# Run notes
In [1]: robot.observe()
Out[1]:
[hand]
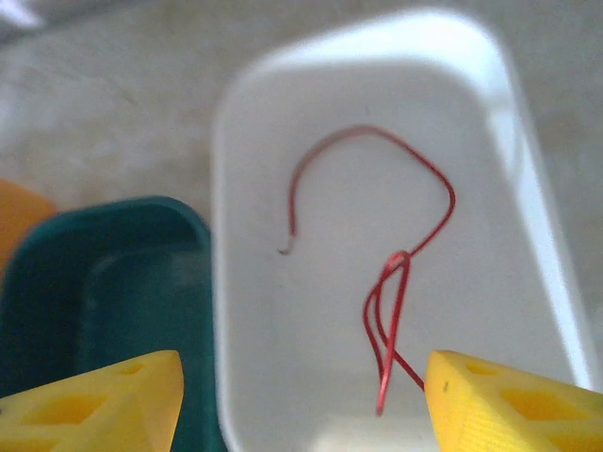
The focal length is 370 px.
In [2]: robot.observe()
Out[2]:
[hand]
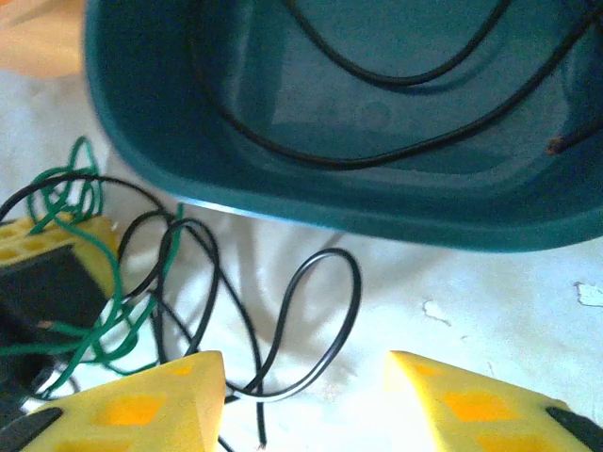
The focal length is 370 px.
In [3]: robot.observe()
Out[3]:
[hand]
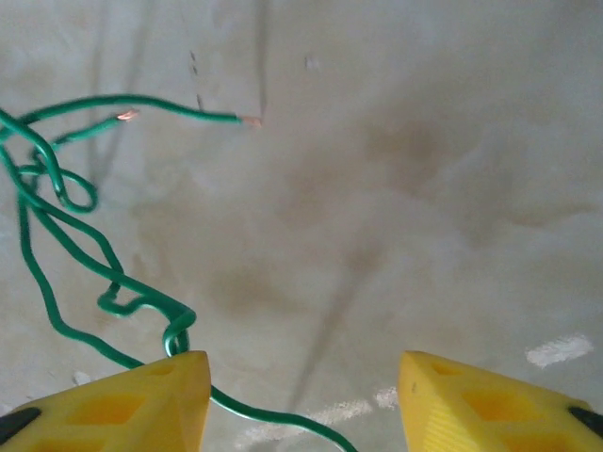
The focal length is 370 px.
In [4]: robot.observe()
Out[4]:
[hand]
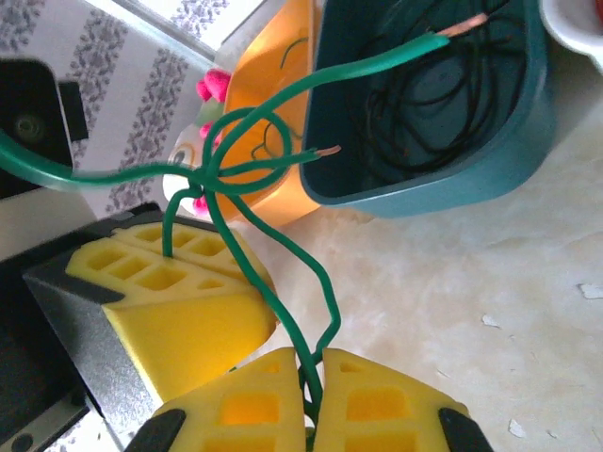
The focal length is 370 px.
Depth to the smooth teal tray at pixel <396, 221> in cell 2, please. approximately 82mm
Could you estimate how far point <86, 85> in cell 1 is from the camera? approximately 374mm
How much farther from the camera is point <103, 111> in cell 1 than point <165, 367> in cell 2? 278mm
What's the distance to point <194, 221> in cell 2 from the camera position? approximately 175mm
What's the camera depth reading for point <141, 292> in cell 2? approximately 185mm
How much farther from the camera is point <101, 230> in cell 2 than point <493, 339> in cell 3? 75mm
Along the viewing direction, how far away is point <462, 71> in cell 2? approximately 136mm
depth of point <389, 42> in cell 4 approximately 331mm
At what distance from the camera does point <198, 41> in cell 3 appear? approximately 124mm
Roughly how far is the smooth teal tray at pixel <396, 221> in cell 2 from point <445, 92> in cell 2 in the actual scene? approximately 82mm
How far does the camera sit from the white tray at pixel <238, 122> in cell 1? approximately 231mm
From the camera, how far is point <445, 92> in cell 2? approximately 138mm
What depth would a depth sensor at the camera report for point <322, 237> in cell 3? approximately 118mm
